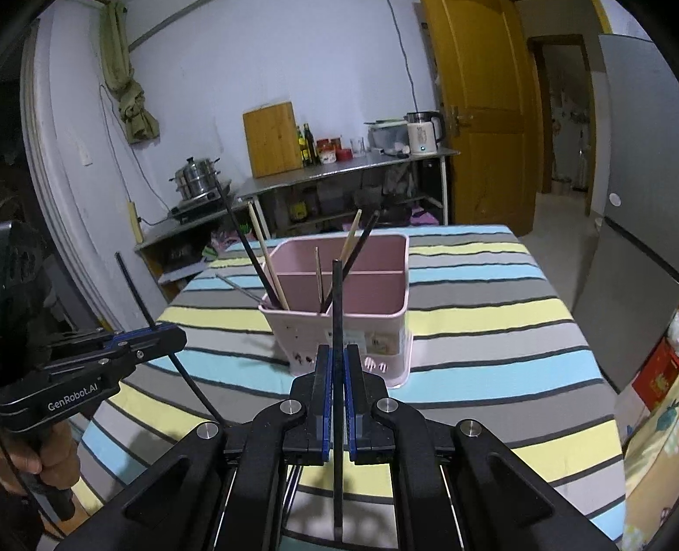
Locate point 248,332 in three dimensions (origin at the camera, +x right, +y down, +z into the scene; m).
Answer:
(-0.141, 0.087, 0.392)

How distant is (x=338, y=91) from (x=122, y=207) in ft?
4.67

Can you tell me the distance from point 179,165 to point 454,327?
1.78 meters

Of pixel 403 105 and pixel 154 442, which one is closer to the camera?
pixel 154 442

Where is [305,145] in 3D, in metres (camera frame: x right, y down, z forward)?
(-0.198, -0.789, 1.474)

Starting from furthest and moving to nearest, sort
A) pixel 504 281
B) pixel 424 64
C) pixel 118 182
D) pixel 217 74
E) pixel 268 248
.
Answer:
pixel 424 64
pixel 217 74
pixel 118 182
pixel 268 248
pixel 504 281

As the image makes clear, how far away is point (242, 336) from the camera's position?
386 millimetres

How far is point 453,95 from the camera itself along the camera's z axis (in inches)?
45.96

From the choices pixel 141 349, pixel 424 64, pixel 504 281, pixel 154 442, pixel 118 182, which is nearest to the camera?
pixel 141 349

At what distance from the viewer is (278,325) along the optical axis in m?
0.26

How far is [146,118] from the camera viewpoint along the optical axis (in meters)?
1.13

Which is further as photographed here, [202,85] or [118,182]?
[202,85]

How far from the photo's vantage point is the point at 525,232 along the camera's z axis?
175.6cm

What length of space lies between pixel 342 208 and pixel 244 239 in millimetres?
1443

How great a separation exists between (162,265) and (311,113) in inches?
50.48

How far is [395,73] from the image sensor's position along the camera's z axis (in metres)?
1.34

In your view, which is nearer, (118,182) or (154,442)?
(154,442)

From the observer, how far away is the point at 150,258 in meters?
1.25

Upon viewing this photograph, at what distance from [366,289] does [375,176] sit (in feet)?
4.98

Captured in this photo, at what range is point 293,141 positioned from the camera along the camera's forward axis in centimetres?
142.9

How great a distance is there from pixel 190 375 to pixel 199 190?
3.940ft

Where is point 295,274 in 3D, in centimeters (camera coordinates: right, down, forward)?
(-4.6, -0.1, 27.9)

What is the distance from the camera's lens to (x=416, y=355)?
11.91 inches
